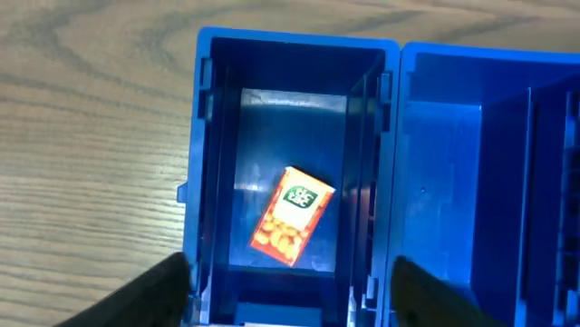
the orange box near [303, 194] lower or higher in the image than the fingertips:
higher
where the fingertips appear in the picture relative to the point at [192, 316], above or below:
above
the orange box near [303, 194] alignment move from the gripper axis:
right: 0.007 m, down: 0.029 m
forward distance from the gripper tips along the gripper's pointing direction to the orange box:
0.093 m
